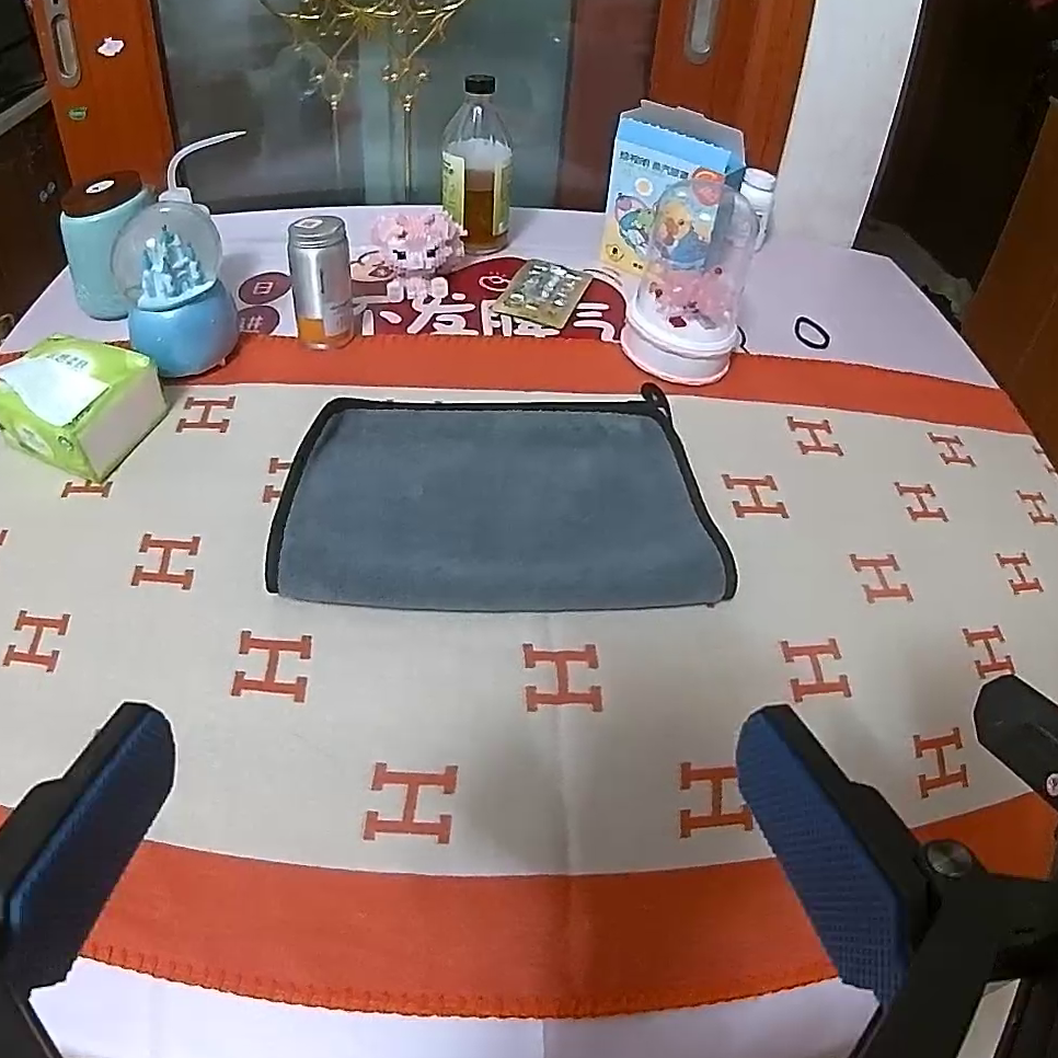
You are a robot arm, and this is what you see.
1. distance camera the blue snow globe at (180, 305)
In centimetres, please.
The distance from the camera to the blue snow globe at (180, 305) is 51.4 cm.
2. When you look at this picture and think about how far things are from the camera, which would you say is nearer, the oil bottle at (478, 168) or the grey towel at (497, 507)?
Between the oil bottle at (478, 168) and the grey towel at (497, 507), the one more in the foreground is the grey towel.
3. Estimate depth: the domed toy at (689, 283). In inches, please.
The z-distance from the camera to the domed toy at (689, 283) is 20.0 in.
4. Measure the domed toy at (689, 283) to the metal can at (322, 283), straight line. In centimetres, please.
Measured in 3D, the distance from the domed toy at (689, 283) to the metal can at (322, 283) is 30.6 cm.
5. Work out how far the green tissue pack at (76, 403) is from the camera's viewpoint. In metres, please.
The camera is separated from the green tissue pack at (76, 403) by 0.447 m.
